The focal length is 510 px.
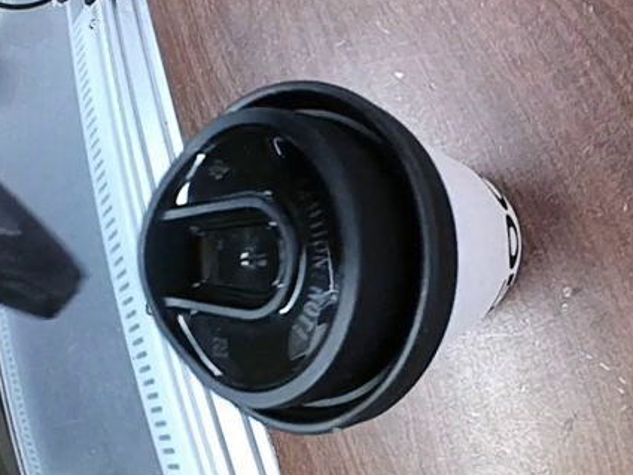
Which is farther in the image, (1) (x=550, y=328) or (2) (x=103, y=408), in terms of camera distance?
(2) (x=103, y=408)

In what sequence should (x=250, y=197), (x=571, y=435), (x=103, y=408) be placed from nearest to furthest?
(x=250, y=197) < (x=571, y=435) < (x=103, y=408)

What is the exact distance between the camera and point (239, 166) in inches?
4.56

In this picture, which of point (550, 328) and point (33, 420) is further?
point (33, 420)

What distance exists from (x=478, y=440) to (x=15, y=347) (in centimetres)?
59.6

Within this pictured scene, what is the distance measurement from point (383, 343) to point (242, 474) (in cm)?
24.3

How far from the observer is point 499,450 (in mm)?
197

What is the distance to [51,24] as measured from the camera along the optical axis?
491mm

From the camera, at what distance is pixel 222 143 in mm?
118

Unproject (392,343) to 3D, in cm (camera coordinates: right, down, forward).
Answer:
(1.6, 2.1, 10.1)

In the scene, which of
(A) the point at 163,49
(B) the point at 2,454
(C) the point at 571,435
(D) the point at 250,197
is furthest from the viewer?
(B) the point at 2,454

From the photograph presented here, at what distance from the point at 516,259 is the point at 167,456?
29.3cm

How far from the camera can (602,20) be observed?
0.166 m

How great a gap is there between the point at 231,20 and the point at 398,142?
0.777 feet

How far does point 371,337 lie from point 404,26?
0.175m

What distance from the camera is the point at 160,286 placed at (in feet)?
0.418

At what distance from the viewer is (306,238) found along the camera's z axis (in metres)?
0.103

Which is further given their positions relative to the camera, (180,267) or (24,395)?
(24,395)

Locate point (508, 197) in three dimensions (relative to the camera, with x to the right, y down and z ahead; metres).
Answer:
(0.078, -0.016, 0.196)

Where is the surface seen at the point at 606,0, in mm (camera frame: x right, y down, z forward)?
(117, -92, 164)

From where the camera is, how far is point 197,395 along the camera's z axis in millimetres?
324

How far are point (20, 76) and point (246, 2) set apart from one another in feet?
1.437

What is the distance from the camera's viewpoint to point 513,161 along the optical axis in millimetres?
194
